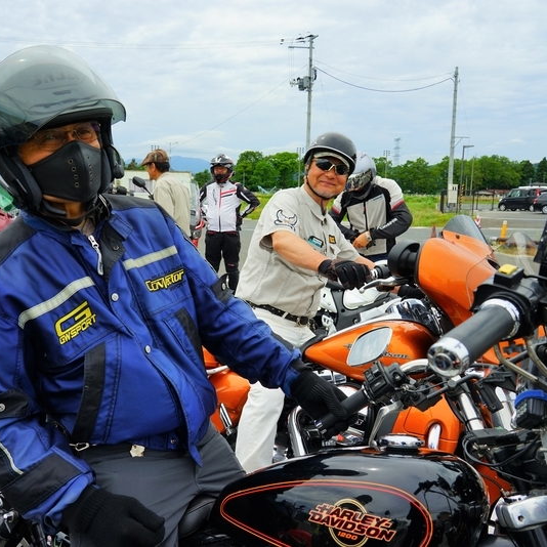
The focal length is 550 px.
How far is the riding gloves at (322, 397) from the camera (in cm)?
123.0
